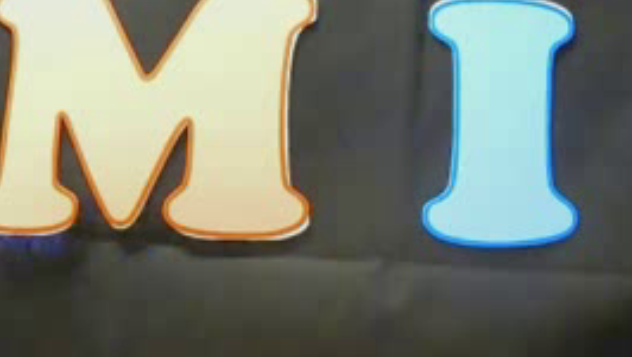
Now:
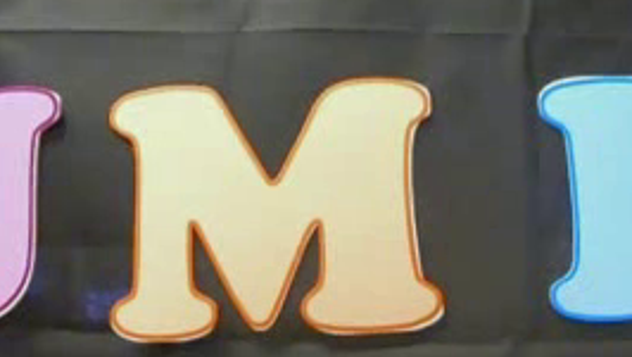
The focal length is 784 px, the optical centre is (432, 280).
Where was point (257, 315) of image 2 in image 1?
[118, 213]
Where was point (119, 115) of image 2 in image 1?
[3, 4]
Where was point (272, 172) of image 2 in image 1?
[147, 68]
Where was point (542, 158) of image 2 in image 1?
[428, 74]
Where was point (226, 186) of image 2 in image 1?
[100, 80]
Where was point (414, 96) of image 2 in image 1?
[301, 1]
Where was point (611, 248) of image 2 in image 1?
[491, 171]
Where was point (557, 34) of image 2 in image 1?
out of view
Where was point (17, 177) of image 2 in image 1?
out of view
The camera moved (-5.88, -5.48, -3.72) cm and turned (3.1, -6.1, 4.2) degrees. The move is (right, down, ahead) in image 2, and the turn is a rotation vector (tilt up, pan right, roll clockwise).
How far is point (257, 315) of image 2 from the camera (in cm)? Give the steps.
Match in image 1: (118, 213)
Lens distortion: too large to triangulate
Estimated depth ~ 84.1 cm
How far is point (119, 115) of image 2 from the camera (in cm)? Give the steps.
Match in image 1: (3, 4)
Lens distortion: too large to triangulate
Estimated depth ~ 83.1 cm
